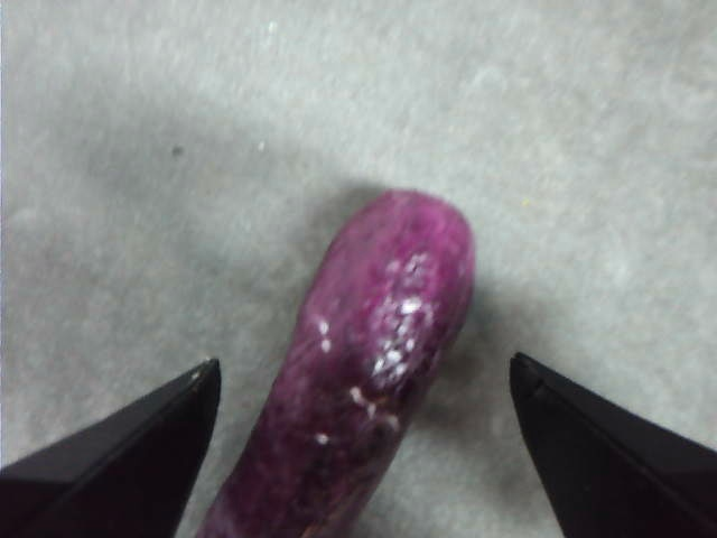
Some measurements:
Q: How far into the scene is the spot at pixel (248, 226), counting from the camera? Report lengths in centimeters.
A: 17.1 centimeters
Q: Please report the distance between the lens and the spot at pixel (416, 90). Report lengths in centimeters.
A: 16.7 centimeters
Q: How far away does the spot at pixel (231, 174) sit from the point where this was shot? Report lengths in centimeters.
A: 17.4 centimeters
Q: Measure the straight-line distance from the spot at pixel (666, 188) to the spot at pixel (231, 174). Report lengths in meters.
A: 0.136 meters
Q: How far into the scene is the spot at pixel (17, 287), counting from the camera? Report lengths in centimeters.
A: 18.3 centimeters
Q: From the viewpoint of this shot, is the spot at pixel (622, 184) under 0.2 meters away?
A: Yes
